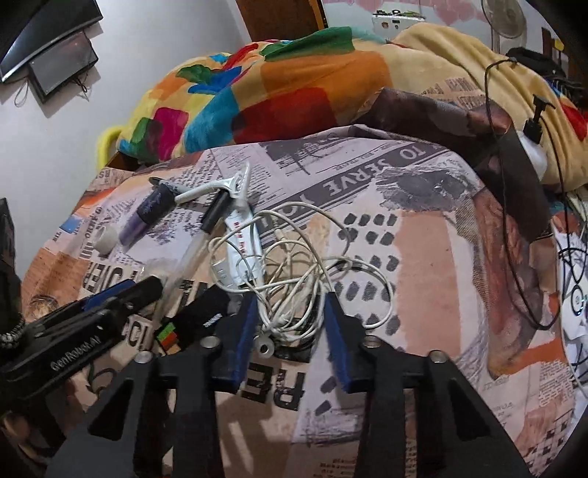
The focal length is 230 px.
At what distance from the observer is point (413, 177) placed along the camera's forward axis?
162mm

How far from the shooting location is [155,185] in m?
0.27

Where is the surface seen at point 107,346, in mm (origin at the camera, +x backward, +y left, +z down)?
(-77, 90, 51)

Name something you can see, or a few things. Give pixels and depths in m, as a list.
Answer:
- earbud (265,348): 0.122 m

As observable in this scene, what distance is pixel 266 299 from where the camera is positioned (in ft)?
0.45

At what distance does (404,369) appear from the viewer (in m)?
0.06

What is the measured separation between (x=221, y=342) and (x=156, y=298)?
10.0 cm

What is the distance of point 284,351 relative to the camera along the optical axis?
0.12 m

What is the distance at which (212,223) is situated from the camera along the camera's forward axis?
17.4 cm

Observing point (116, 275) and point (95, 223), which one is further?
point (95, 223)

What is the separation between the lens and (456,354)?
0.09 metres

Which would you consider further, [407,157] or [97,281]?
[97,281]

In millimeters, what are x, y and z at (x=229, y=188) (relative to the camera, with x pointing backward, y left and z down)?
(-177, 46, -44)

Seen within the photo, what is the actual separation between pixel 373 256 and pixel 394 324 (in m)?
0.04

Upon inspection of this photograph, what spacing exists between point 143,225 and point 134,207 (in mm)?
96

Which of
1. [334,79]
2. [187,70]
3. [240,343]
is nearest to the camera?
[240,343]

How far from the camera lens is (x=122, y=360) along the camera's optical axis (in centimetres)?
13.9

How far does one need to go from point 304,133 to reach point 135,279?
283 millimetres
